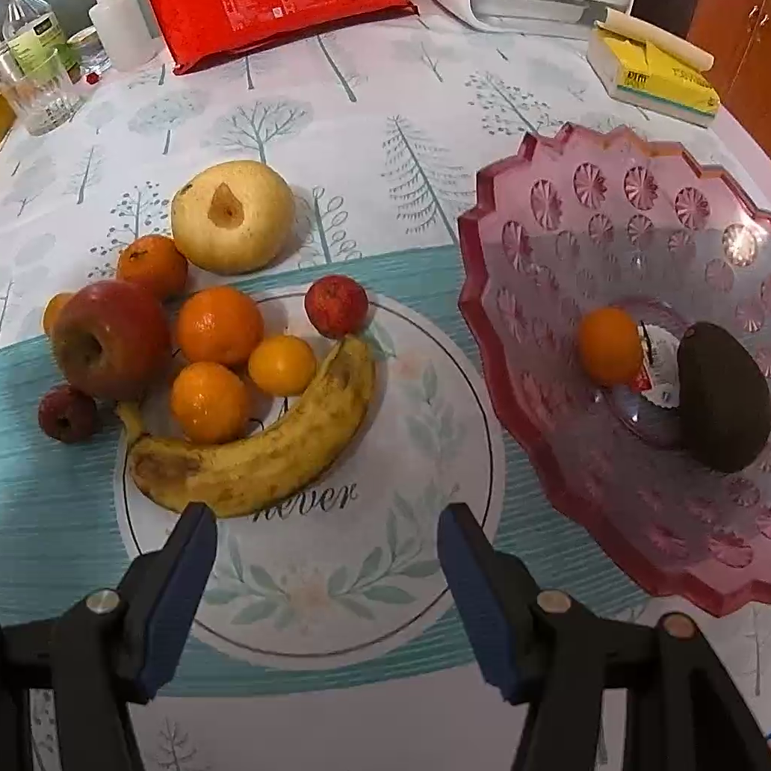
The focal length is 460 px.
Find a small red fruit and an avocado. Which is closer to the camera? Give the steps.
Small red fruit: pixel (335, 300), depth ≈ 22.8 cm
Avocado: pixel (708, 358), depth ≈ 17.2 cm
Comparison: 17.2 < 22.8
Answer: avocado
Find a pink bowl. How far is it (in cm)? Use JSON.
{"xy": [588, 220], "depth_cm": 23.0}
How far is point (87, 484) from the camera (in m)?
0.232
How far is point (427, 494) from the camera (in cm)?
21.3
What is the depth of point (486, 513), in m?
0.206
